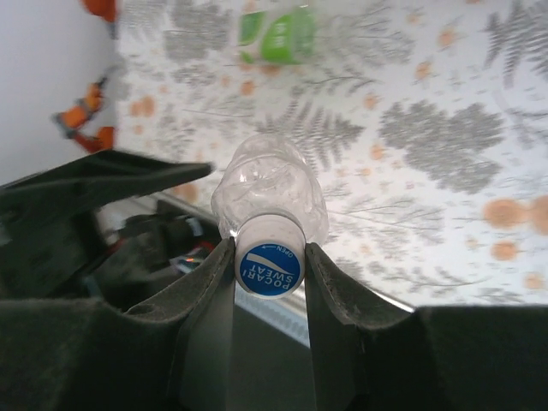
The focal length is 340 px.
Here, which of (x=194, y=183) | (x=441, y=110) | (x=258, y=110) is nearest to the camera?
(x=441, y=110)

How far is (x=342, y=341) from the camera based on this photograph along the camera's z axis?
0.228 ft

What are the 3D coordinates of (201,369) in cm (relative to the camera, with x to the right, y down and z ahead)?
(-1.7, 3.9, 7.8)

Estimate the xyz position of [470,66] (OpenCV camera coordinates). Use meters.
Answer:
(0.191, -0.135, 0.327)

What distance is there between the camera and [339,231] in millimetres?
438

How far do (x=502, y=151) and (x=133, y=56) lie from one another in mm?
609

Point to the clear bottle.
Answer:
[270, 193]

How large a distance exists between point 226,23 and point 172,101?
165 mm

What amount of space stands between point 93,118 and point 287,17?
0.528 meters

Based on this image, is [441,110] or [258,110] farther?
[258,110]

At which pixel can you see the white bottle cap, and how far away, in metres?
(271, 267), 0.132 metres

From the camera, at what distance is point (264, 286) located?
0.440 feet

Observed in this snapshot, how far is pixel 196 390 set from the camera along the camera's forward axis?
7.4 centimetres

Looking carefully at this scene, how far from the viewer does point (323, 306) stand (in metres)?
0.095

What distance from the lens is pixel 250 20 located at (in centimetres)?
39.6

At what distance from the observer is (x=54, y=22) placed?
23.78 inches

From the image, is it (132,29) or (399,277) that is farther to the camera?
(132,29)

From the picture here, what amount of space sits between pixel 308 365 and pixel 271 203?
42.1 cm

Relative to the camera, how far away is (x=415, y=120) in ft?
1.192
